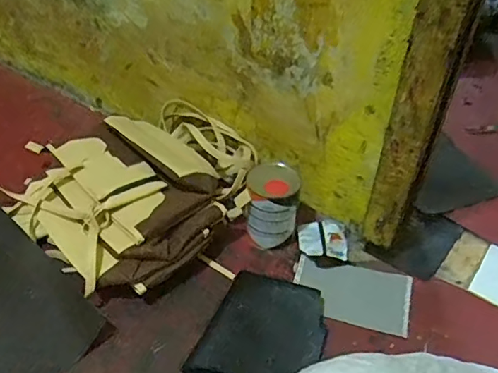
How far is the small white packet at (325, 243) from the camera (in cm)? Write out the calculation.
Edges: (298, 241), (347, 241)
Physical size: about 9.3 cm
Size in pixels = 347 - 298 = 49 px
Focal length: about 510 px
Distance = focal length * physical size / size in pixels = 510 * 9.3 / 49 = 96.8 cm
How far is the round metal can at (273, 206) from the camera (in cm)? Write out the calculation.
Edges: (272, 162), (272, 248)
Physical size: about 16.2 cm
Size in pixels = 248 - 162 = 86 px
Distance = focal length * physical size / size in pixels = 510 * 16.2 / 86 = 96.1 cm
